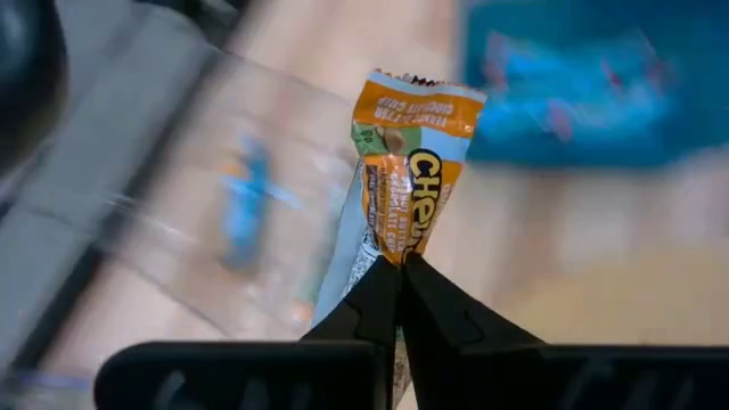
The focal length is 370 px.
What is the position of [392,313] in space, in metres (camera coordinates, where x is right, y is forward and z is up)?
(0.005, 0.070, -0.020)

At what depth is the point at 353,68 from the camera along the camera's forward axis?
356mm

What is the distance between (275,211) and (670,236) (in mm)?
305

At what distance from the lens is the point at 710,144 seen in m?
0.24

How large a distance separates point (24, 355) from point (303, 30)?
1.282 ft

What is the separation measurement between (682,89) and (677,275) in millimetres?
130

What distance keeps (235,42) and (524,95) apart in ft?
0.98

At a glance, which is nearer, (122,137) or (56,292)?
(56,292)

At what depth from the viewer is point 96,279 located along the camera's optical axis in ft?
1.09

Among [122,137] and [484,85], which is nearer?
[484,85]

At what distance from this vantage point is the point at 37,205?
36.9cm

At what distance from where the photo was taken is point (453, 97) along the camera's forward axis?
0.335ft

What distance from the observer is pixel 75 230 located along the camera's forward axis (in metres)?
0.34

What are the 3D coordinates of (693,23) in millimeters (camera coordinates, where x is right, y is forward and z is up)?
(238, 267, 135)

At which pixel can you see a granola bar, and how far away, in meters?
(406,171), 0.097 meters

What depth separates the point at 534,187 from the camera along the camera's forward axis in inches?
11.43

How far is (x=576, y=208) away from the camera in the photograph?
27.9 cm

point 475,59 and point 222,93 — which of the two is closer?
point 475,59
